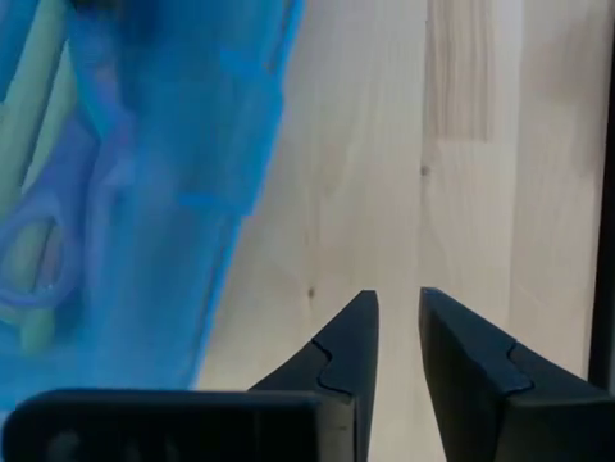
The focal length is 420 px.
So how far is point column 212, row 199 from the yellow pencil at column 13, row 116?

Straight line: 8.2 cm.

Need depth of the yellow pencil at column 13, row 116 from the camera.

Depth: 17.5 cm.

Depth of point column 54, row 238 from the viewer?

Close to 17.9 cm.

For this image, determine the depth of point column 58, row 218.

It's about 17.8 cm away.

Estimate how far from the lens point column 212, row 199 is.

Approximately 18.1 cm.

